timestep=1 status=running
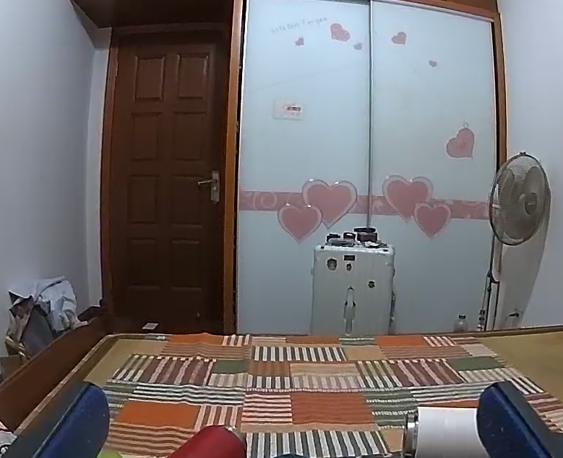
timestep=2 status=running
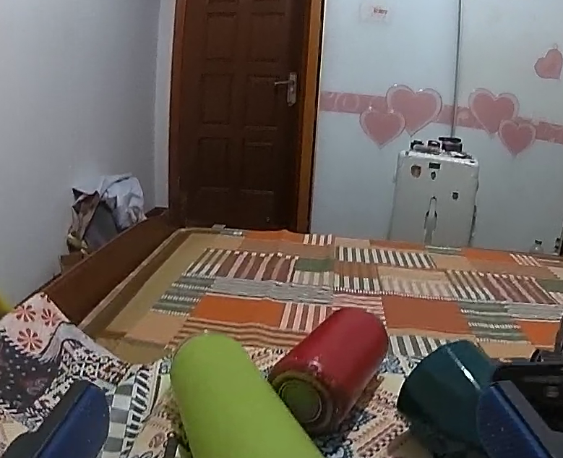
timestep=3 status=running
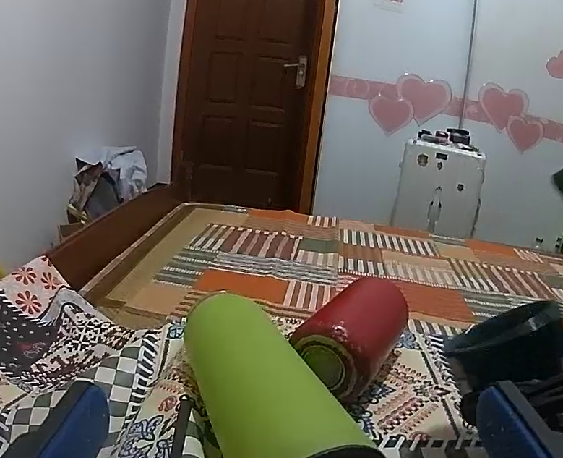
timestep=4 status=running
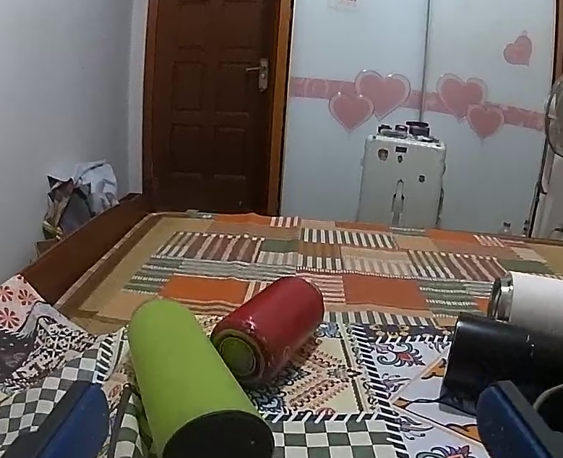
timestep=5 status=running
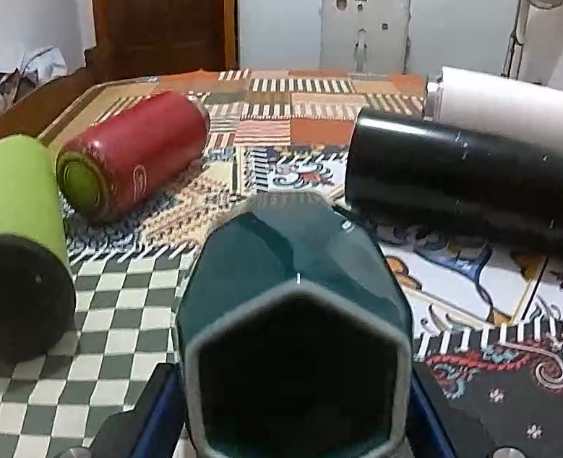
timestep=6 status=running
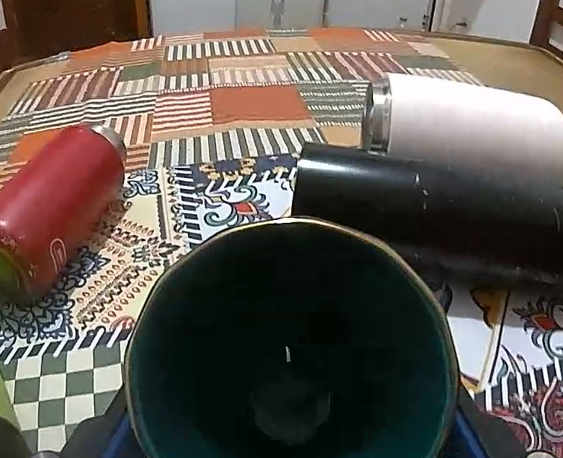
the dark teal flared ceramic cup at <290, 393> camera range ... 0.5 feet
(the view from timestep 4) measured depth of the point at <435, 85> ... 6.8 feet
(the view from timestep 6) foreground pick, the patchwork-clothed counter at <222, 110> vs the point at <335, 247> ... the point at <335, 247>
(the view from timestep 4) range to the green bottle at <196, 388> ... 0.7 feet
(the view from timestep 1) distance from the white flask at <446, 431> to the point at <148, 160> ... 8.8 feet
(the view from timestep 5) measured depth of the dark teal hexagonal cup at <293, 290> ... 0.3 feet
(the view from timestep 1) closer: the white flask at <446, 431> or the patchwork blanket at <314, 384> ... the white flask
